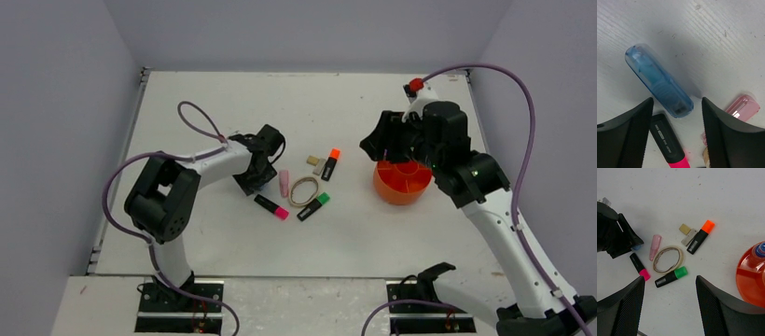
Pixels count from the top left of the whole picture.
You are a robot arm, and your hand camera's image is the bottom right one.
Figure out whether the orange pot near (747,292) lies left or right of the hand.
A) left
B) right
B
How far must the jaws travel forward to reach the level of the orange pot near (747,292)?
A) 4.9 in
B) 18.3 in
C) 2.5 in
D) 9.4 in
C
